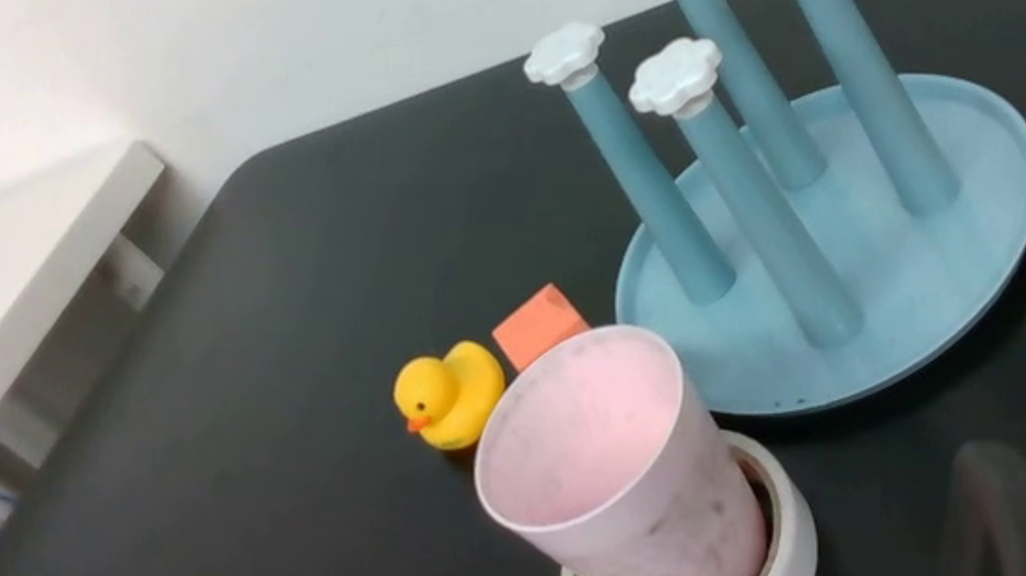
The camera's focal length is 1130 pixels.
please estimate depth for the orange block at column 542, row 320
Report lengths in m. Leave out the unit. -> 0.470
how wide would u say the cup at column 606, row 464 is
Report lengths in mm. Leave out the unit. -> 67
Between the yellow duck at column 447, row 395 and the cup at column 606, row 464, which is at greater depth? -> yellow duck
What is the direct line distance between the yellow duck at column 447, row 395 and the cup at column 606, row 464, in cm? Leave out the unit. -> 11.8
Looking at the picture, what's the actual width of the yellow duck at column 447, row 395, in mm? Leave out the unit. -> 45
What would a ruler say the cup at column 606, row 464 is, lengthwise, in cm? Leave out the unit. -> 9.9
